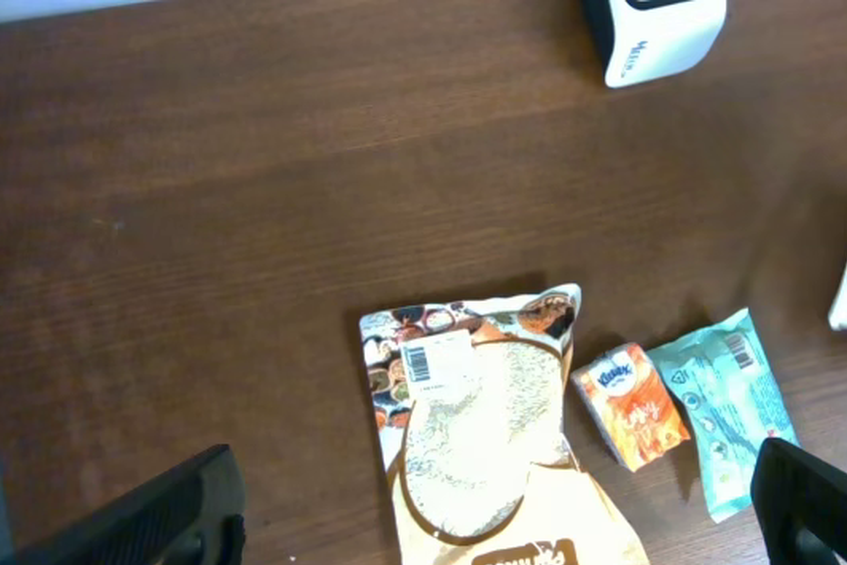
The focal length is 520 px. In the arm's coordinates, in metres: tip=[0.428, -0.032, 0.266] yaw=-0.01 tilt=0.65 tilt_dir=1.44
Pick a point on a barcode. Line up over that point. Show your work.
Barcode: at (734, 341)
Going straight down, the gripper lands at: (462, 410)
Offset right in the image ≈ 0.190 m
Offset up in the image ≈ 0.048 m
Image right, in the arm's axes = (cos(yaw), sin(yaw)) = (cos(-0.01), sin(-0.01)) = (1.000, -0.010)
Image up, in the arm's axes = (-sin(yaw), cos(yaw)) = (0.010, 1.000)
Move = offset right * image right + offset up * image up = 0.190 * (1.000, -0.010) + 0.048 * (0.010, 1.000) = (0.190, 0.046) m
Goal = tip + move = (0.428, -0.032) + (0.190, 0.046) = (0.618, 0.014) m
Length of the move = sqrt(0.190^2 + 0.046^2) = 0.195 m
Lined up already (within 0.02 m)? 0.195 >= 0.02, so no
